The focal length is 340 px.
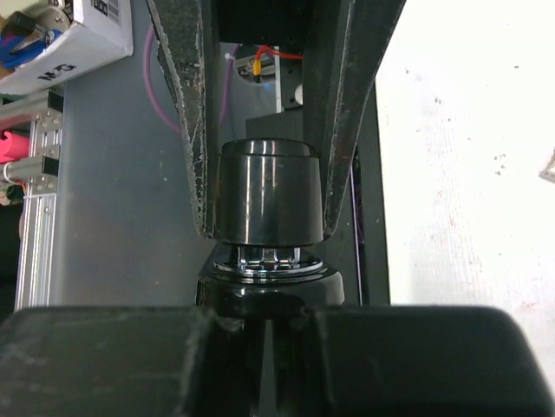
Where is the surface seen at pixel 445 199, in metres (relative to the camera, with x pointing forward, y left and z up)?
(0.358, -0.179, 0.008)

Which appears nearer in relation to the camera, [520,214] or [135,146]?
[520,214]

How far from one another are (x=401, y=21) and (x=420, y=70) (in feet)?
0.228

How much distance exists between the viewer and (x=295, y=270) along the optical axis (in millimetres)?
82

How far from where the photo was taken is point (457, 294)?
1.121ft

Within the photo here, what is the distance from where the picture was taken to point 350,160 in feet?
0.292

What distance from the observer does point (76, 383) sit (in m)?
0.029

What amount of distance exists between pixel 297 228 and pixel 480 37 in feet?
1.342

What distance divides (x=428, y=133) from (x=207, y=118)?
0.350 m

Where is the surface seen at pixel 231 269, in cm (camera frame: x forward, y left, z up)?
(8.3, 1.1, -1.5)

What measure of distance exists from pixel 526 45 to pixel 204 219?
417mm

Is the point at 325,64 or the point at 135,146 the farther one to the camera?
the point at 135,146

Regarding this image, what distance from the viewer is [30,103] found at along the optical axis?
60.9 cm

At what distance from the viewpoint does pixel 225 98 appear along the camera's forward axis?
48.2 centimetres

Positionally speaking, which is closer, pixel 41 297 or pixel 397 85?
pixel 397 85

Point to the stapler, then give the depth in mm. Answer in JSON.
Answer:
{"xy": [270, 195], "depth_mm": 77}

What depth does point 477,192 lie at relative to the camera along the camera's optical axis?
1.141 feet

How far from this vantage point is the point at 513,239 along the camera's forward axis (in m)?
0.330
